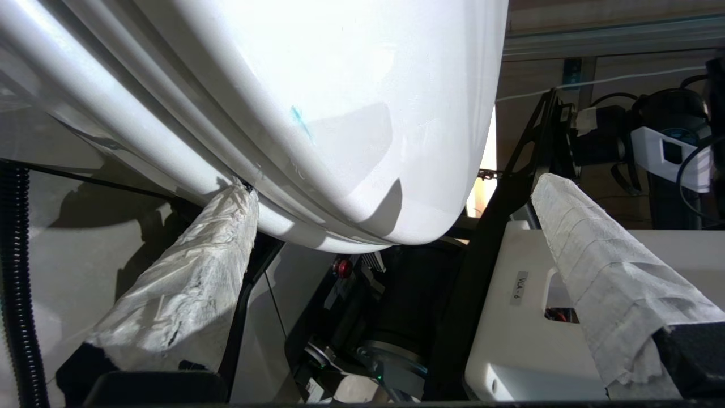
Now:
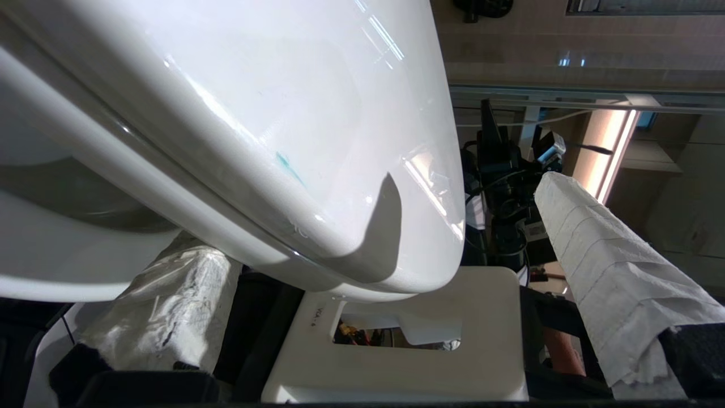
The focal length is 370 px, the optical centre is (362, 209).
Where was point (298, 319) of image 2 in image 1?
[495, 290]
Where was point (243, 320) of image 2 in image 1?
[418, 287]
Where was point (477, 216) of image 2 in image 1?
[706, 177]
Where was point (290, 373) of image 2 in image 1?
[494, 351]
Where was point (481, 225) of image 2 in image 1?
[710, 190]
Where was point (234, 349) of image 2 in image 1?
[412, 317]
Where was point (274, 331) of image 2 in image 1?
[468, 301]
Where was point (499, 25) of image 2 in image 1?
out of view
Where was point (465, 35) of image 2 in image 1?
out of view
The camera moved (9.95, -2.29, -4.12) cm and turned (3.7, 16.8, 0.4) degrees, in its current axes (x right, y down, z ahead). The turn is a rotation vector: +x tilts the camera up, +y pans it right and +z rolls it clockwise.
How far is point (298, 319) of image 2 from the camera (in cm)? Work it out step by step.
In image 1: (495, 290)
Lens distortion: small
Without the rotation = (495, 290) rotated by (-3.7, -16.8, -0.4) degrees = (383, 310)
Parallax in x = 383 − 298 = 85 px
Pixels from centre = 383 − 362 = 21 px
Depth = (focal length × move right − pixels from centre × move ahead) ÷ parallax = (370 × 9.95 − 21 × (-4.12)) ÷ 85 = (3681.5 − (-86.52)) ÷ 85 = 3768.02 ÷ 85 = 44.3 cm
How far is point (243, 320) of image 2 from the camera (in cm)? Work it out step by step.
In image 1: (418, 287)
Lens distortion: small
Without the rotation = (418, 287) rotated by (-3.7, -16.8, -0.4) degrees = (309, 312)
Parallax in x = 309 − 243 = 66 px
Pixels from centre = 309 − 362 = -53 px
Depth = (focal length × move right − pixels from centre × move ahead) ÷ parallax = (370 × 9.95 − (-53) × (-4.12)) ÷ 66 = (3681.5 − 218.36) ÷ 66 = 3463.14 ÷ 66 = 52.5 cm
